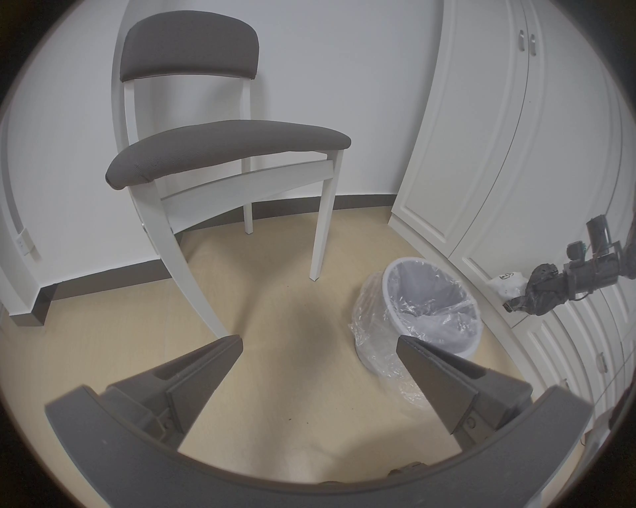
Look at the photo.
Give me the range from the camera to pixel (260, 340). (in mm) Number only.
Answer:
405
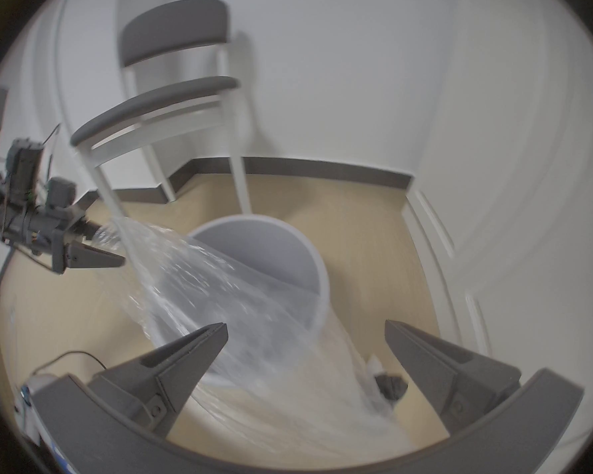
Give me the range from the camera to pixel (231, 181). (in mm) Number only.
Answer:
809
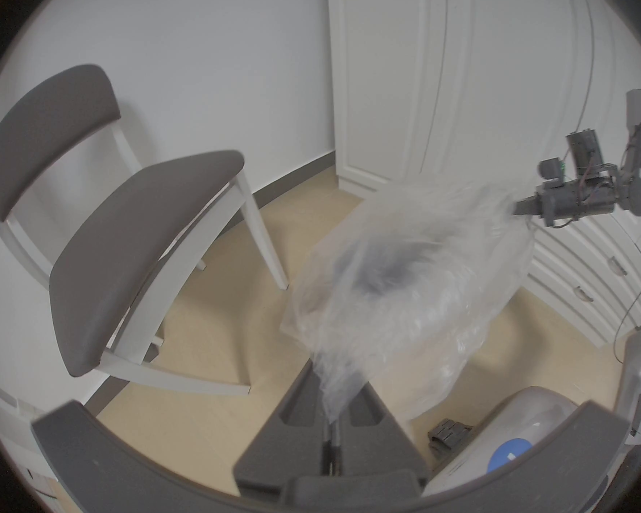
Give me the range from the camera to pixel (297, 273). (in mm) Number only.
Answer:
651
